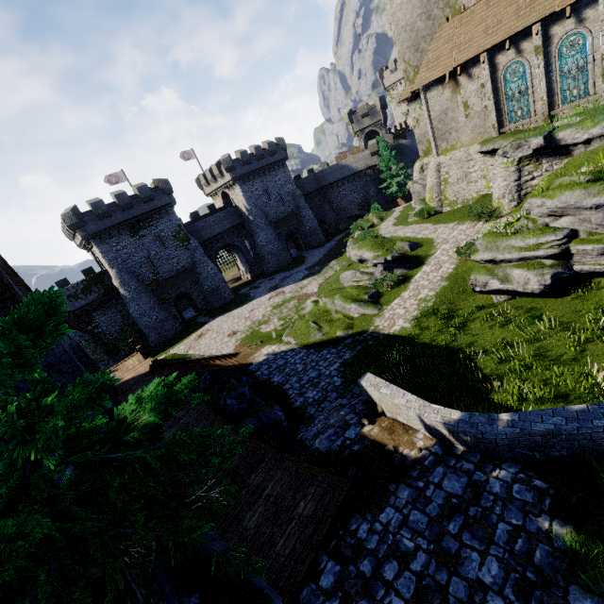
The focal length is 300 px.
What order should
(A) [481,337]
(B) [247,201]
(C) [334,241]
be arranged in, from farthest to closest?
(C) [334,241], (B) [247,201], (A) [481,337]

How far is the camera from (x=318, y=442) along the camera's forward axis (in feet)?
27.6

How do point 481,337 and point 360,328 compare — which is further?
point 360,328

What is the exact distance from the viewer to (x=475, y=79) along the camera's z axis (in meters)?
22.3

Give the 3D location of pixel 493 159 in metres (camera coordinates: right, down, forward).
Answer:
(14.46, -10.82, 22.84)

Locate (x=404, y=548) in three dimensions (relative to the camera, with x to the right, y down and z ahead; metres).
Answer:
(1.84, 4.45, 5.44)

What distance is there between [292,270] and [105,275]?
23.0 meters

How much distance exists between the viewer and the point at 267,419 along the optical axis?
10.6 meters

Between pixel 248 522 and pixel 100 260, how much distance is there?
3816 centimetres

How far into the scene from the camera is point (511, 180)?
760 inches

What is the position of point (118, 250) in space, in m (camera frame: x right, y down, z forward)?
(-20.87, -5.85, 34.34)

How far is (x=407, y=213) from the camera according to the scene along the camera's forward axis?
34.3 metres

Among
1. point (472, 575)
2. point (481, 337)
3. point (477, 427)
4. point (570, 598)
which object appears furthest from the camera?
point (481, 337)

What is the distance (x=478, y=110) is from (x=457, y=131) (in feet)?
6.50

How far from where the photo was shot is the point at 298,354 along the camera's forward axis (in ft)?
55.5

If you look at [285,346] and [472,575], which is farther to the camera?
[285,346]

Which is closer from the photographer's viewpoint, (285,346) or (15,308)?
(15,308)

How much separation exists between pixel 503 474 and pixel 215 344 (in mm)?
25625

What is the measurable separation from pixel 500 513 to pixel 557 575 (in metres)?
0.99

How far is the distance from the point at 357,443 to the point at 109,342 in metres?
38.2

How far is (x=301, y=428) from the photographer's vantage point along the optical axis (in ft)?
38.1

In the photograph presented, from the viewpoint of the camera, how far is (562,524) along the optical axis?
16.0 feet

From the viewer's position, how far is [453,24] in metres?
22.6
